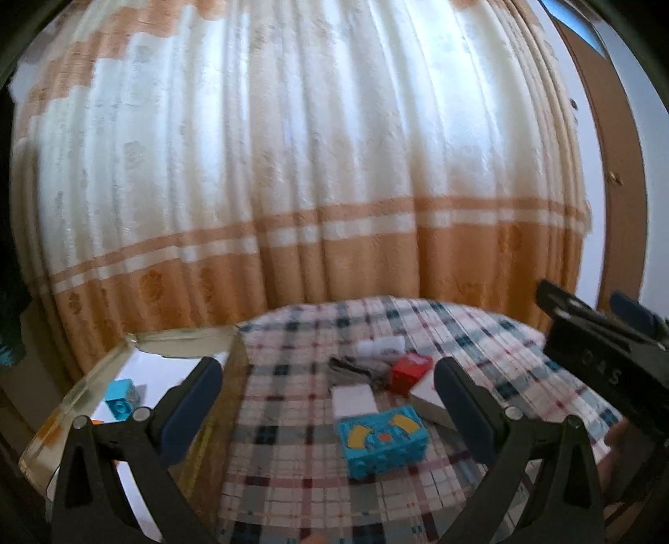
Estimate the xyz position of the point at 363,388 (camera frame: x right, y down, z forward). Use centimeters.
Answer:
(3.5, 9.8, 23.0)

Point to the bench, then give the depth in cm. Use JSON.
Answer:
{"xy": [480, 331], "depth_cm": 31.1}

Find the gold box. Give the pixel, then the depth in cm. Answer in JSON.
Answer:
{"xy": [184, 338], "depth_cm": 31.2}

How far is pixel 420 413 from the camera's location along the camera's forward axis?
0.205 meters

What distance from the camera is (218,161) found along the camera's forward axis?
0.490 meters

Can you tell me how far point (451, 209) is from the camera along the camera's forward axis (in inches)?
18.73

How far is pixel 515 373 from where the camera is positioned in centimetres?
22.0

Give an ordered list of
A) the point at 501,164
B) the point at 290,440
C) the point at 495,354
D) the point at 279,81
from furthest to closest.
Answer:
the point at 501,164 > the point at 279,81 > the point at 495,354 > the point at 290,440

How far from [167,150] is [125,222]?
204 millimetres

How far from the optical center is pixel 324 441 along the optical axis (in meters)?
0.197

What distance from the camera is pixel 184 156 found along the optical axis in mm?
423

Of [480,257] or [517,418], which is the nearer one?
[517,418]

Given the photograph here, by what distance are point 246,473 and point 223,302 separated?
1.533 ft

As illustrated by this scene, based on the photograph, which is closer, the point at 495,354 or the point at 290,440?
the point at 290,440

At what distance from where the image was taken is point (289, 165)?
0.457 m

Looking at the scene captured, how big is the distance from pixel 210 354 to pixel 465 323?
1.209ft

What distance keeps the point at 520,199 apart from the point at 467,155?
202 millimetres

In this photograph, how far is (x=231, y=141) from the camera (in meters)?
0.425

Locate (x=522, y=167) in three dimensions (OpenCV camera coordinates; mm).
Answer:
(511, -311, 468)

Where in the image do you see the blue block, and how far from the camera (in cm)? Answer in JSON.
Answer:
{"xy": [383, 440], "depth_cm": 16.0}
